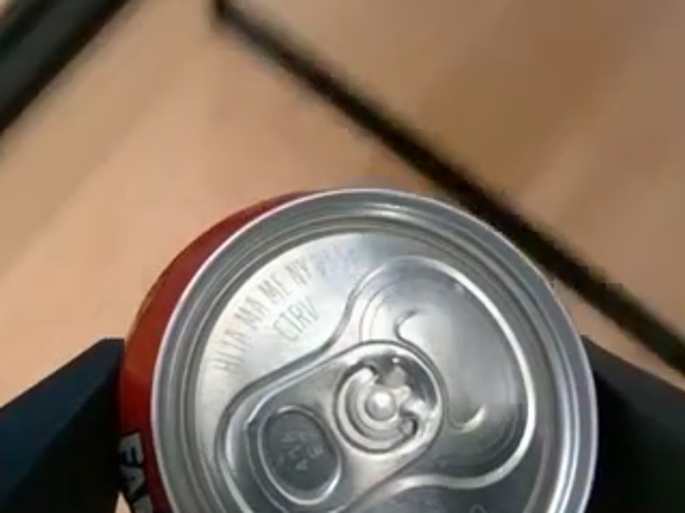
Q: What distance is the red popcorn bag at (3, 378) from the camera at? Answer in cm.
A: Not in this picture
Q: Give me the depth of the surface at (625, 404). Answer in cm.
A: 8.3 centimeters
Q: How far off is the surface at (527, 368) from whoever took this picture? Answer in cm.
A: 8.3 centimeters
Q: What is the distance between the camera and the red can at (357, 417)? Answer in cm.
A: 7.9 centimeters
